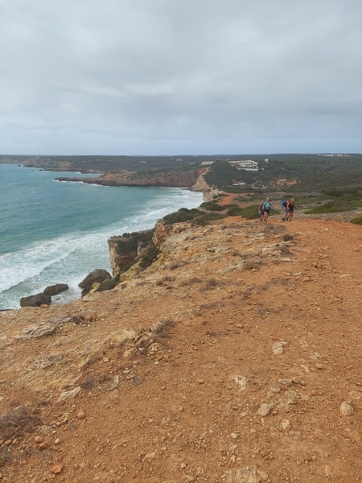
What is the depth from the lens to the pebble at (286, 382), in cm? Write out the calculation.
Opposite edges: (278, 381), (292, 382)
Real span across the line of sight ≈ 24.7 cm
Apparent span = sqrt((292 - 278)^2 + (382 - 381)^2) = 14 px
Focal length ≈ 290 px
Depth = focal length * real span / apparent span = 290 * 24.7 / 14 = 511.6 cm
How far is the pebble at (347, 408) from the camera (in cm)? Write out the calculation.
Opposite edges: (345, 401), (345, 416)
Real span across the line of sight ≈ 21.8 cm
Apparent span = 416 - 401 = 15 px
Depth = focal length * real span / apparent span = 290 * 21.8 / 15 = 421.5 cm
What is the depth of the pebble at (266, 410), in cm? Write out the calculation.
Opposite edges: (258, 410), (272, 410)
Real span across the line of sight ≈ 22.2 cm
Apparent span = 272 - 258 = 14 px
Depth = focal length * real span / apparent span = 290 * 22.2 / 14 = 459.9 cm
